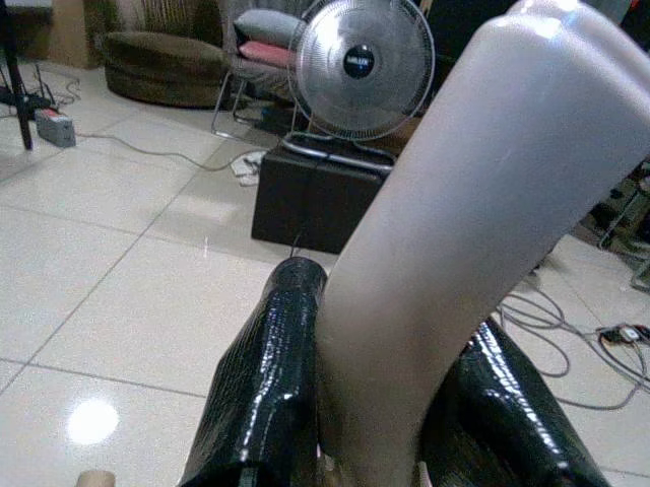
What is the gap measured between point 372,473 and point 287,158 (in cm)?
115.0

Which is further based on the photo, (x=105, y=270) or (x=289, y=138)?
(x=289, y=138)

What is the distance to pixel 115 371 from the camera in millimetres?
806

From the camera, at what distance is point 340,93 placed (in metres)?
1.174

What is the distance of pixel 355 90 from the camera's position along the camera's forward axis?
1172 millimetres

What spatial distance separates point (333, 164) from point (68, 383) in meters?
0.827

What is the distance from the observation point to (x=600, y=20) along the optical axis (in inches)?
2.52

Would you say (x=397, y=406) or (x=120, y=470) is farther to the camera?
(x=120, y=470)

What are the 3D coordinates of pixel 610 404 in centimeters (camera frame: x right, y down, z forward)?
(69.4, 39.9, 100.4)

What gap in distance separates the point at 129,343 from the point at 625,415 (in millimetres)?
1155

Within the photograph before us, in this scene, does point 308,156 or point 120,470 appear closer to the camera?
point 120,470

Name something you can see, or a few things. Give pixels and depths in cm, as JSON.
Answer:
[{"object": "fan", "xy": [360, 67], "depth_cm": 115.2}]

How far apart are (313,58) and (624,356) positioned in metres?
1.225

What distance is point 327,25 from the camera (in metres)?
1.133

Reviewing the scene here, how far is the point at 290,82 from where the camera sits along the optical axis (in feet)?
3.943

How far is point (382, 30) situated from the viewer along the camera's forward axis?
1124mm

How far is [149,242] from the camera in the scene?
1136mm

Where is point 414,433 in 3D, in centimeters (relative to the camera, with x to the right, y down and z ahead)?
(1.4, 3.1, 6.5)
